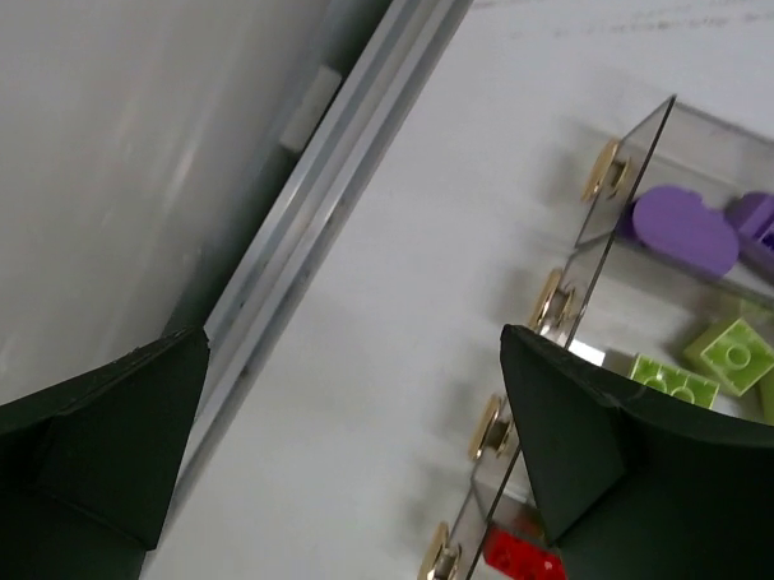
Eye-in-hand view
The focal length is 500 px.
the tray at [622, 209] left-right offset from the jaws (cm; count right as positive): +13.7
L/R of the red brick at [524, 556] w.r.t. gripper: right
the aluminium rail at [339, 161] L-R distance from jaws (cm; count right as positive): -1.5
the aluminium rail at [339, 161] forward separation from the fingertips along the gripper's pointing direction (cm): 20.6
distance from camera to the tray at [622, 209] (cm): 25.6
